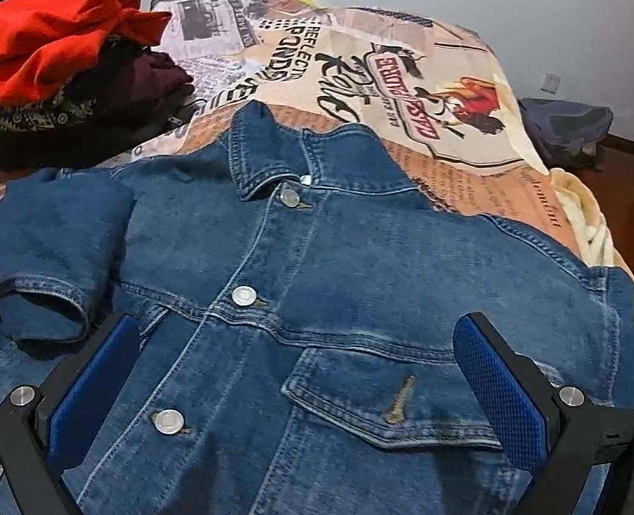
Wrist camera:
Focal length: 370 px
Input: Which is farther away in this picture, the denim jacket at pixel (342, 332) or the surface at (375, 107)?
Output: The surface at (375, 107)
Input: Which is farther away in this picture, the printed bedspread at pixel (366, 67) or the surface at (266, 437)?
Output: The printed bedspread at pixel (366, 67)
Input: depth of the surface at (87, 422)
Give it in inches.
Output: 2.8 inches
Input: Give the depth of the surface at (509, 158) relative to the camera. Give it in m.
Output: 0.431 metres
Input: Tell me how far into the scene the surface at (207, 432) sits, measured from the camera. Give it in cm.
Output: 16.7 centimetres
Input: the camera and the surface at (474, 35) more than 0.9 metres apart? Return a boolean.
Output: False
